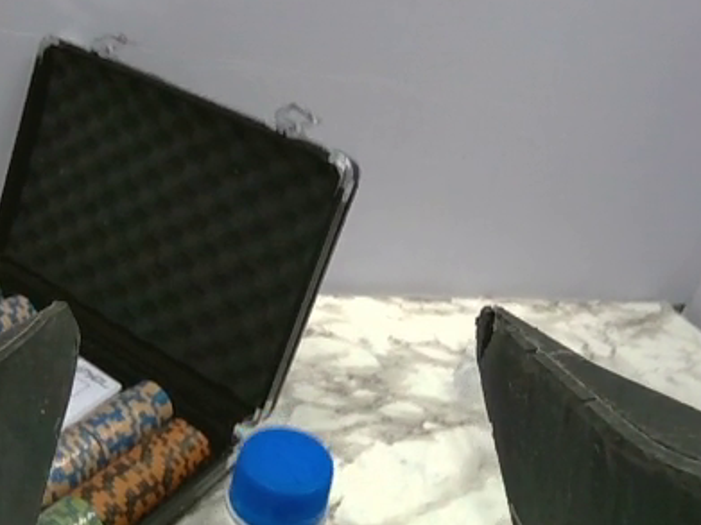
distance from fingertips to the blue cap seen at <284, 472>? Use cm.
8.3 centimeters

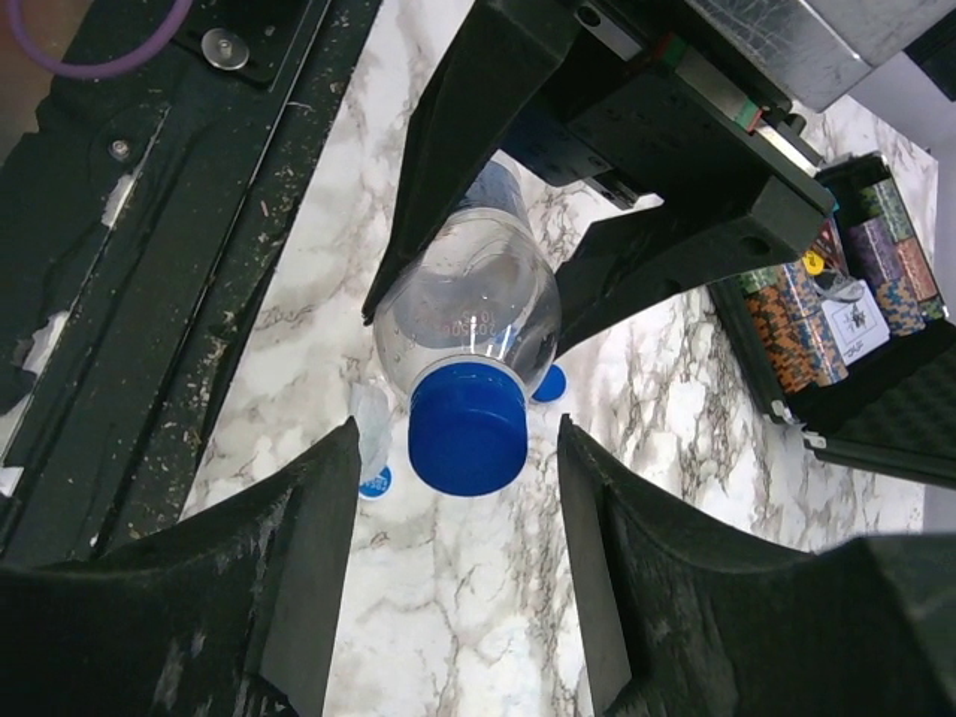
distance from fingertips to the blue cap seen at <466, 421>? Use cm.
1.2 centimeters

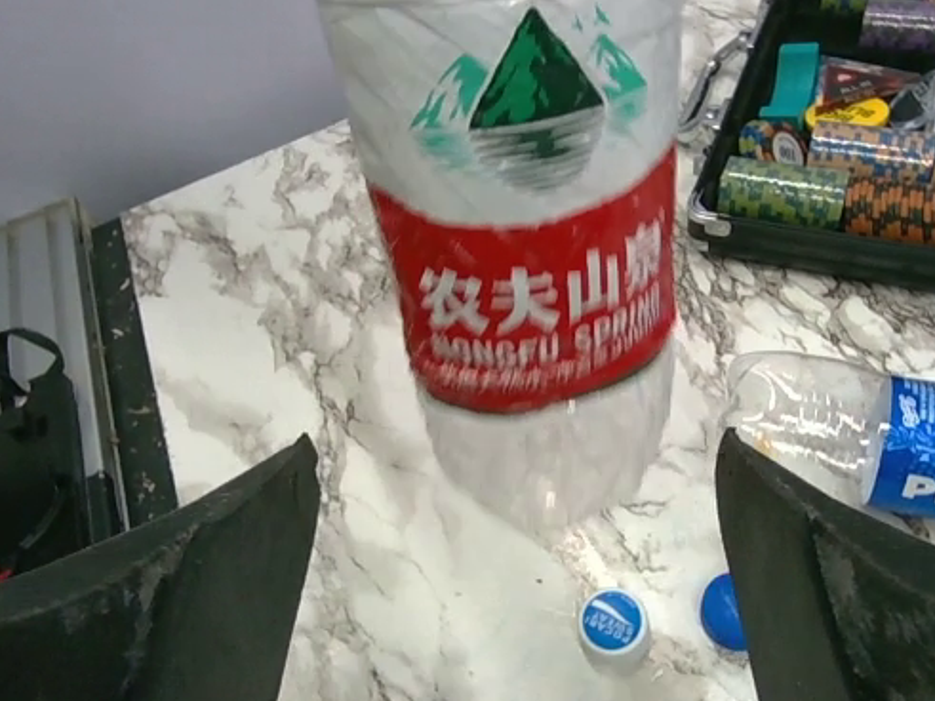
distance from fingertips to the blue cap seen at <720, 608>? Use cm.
19.3 centimeters

